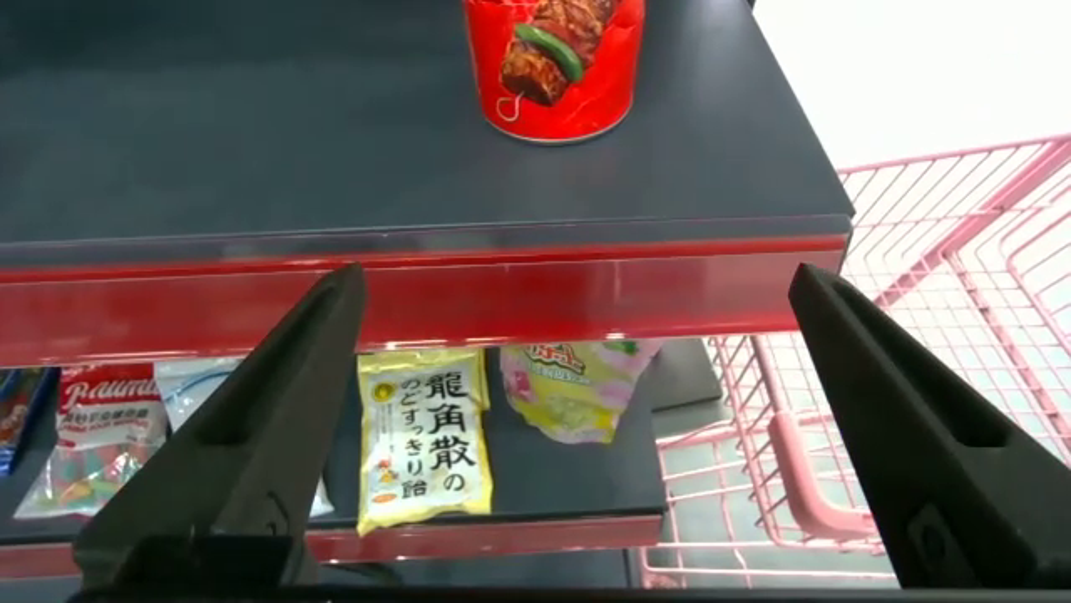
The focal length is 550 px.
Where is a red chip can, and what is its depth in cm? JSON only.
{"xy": [556, 47], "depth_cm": 19.8}
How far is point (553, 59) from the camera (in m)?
0.201
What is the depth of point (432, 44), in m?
0.275
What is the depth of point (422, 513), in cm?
52.8
